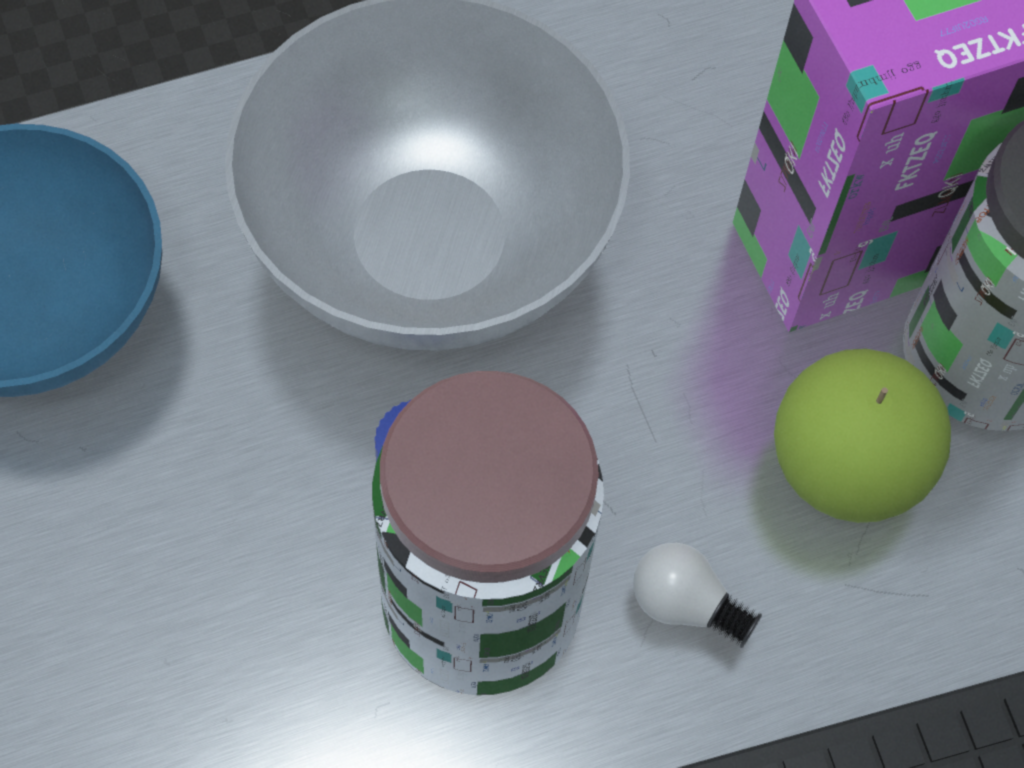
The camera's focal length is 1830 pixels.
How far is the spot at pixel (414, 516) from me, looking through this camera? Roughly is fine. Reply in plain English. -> Approximately 0.62 m.
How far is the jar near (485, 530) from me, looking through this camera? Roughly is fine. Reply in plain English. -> Approximately 0.62 m.
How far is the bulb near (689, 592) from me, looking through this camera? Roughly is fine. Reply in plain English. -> Approximately 0.74 m.
